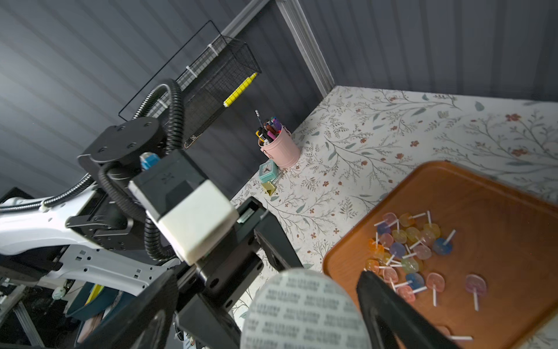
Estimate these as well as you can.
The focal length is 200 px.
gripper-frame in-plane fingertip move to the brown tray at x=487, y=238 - 30.9 centimeters right, 11.7 centimeters down
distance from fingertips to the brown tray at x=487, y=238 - 36.3 centimeters
